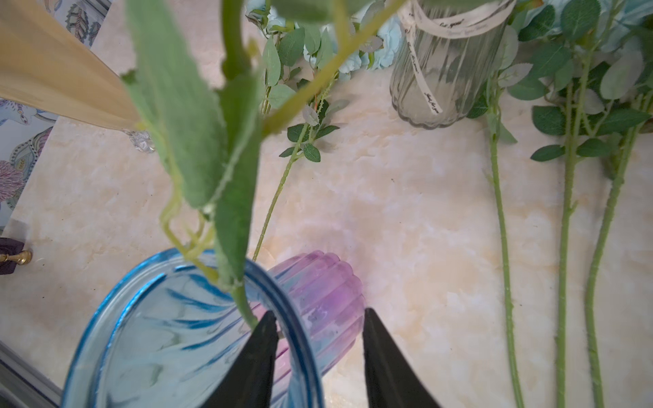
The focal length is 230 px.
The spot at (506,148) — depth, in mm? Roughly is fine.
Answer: roughly 267mm
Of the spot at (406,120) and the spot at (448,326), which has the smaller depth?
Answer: the spot at (448,326)
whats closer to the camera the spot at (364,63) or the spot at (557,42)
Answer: the spot at (557,42)
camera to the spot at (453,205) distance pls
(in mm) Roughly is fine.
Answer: roughly 269mm
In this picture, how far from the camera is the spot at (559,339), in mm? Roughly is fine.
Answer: roughly 221mm
